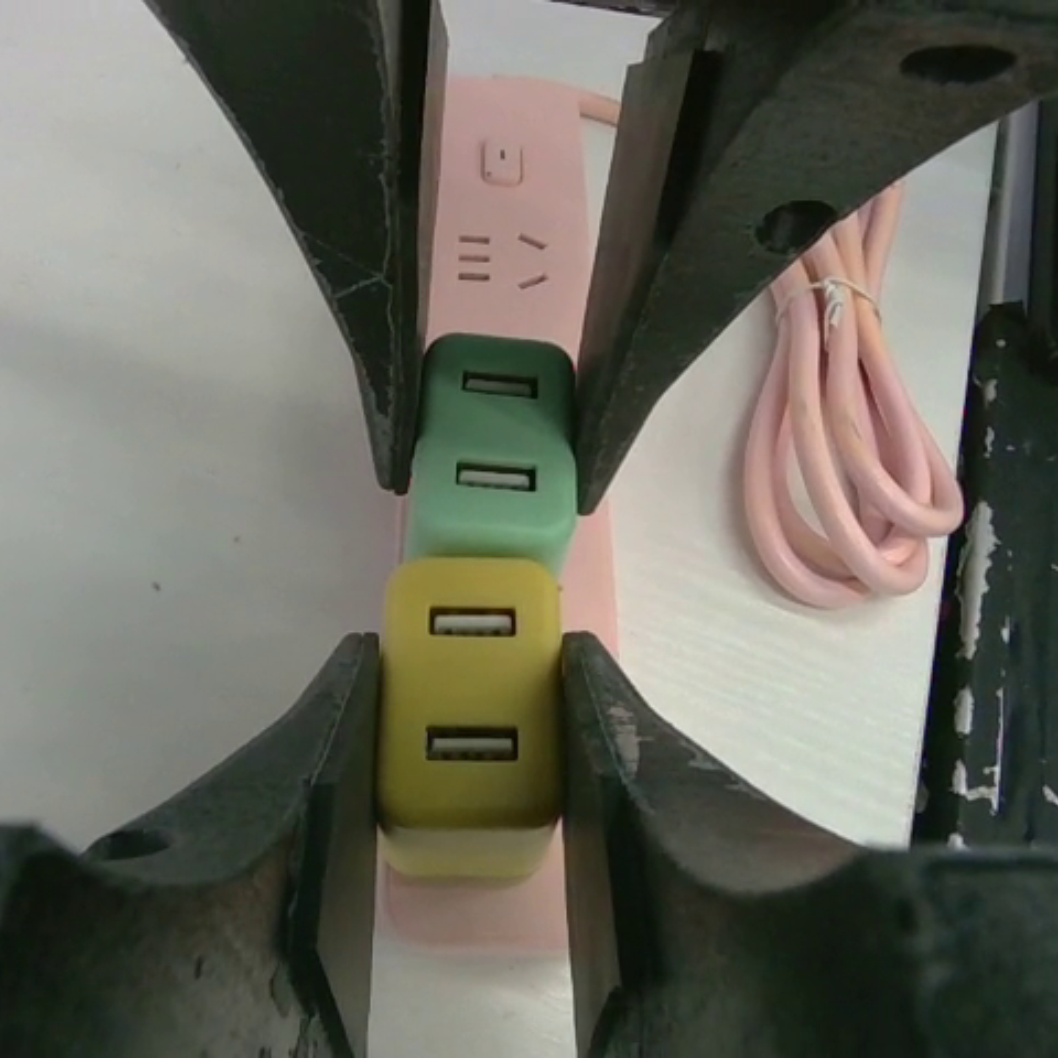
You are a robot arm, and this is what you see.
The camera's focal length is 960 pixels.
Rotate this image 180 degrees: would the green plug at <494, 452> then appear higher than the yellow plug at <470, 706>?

no

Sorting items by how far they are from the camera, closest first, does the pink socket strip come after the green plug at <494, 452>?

yes

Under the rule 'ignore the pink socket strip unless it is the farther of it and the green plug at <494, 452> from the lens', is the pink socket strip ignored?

no

